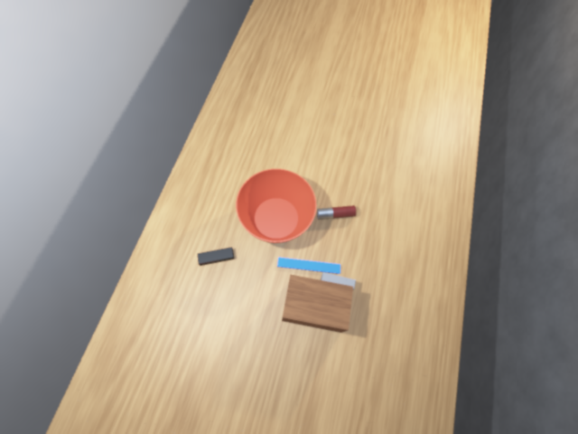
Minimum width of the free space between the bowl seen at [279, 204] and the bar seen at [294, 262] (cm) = 2.8
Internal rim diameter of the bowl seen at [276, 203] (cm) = 13.1
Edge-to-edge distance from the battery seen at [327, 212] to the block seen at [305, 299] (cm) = 12.1
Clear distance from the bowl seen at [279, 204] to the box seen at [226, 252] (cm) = 4.4
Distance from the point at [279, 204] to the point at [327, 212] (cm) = 9.1
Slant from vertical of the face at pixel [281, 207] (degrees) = 90
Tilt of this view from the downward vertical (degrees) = 22
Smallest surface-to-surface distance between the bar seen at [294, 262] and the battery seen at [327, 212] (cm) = 7.7
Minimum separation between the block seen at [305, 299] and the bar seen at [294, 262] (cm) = 2.4
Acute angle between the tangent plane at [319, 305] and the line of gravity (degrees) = 90
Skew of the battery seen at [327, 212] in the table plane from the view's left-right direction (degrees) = 6
